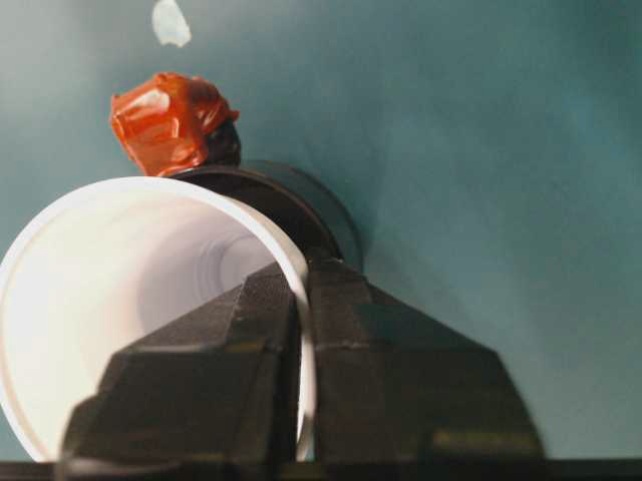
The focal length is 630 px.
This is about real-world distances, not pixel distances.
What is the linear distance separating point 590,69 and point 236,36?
121 mm

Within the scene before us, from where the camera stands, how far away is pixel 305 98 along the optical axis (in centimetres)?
22.1

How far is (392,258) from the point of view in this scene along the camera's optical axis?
0.750ft

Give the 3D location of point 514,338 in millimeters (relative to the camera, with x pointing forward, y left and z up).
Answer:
(229, -66, -25)

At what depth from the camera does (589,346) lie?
0.742 feet

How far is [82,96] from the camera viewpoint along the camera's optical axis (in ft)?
0.76

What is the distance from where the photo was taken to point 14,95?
0.23 metres

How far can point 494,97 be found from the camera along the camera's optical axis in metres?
0.21

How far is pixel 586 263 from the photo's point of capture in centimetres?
22.0

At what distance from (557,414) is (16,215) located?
0.22m

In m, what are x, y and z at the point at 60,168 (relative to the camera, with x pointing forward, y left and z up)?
(0.237, 0.104, 0.039)

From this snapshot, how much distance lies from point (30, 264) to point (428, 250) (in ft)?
0.45

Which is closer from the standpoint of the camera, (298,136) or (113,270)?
(113,270)

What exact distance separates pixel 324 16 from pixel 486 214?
0.291ft

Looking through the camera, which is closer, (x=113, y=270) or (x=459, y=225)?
(x=113, y=270)

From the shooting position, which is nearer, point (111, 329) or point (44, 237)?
point (44, 237)

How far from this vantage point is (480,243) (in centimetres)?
22.4

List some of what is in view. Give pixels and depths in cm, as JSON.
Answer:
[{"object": "cup", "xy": [141, 291], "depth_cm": 16.1}]
